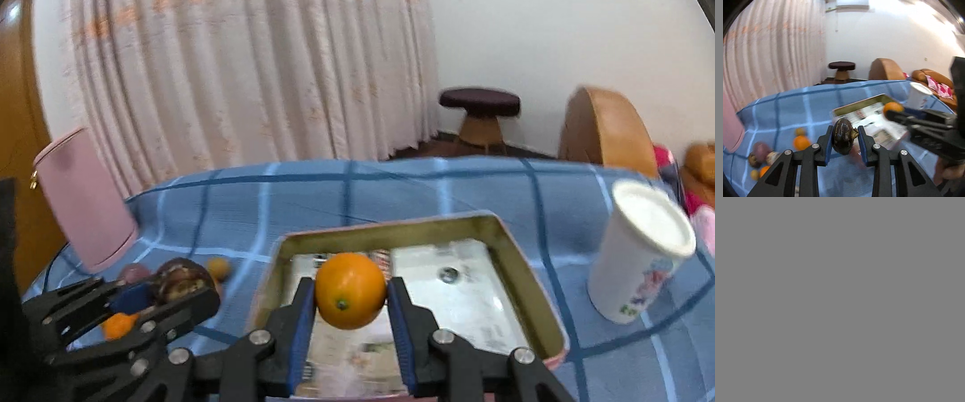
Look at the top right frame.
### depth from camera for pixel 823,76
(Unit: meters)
2.348 m.

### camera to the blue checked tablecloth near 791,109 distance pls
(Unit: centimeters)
25.0 cm.

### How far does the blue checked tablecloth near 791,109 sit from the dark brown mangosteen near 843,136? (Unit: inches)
8.8 in.

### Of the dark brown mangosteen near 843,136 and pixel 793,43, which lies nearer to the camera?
The dark brown mangosteen near 843,136.

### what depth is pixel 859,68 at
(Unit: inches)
94.3 in.

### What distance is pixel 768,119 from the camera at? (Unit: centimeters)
21.8 cm.

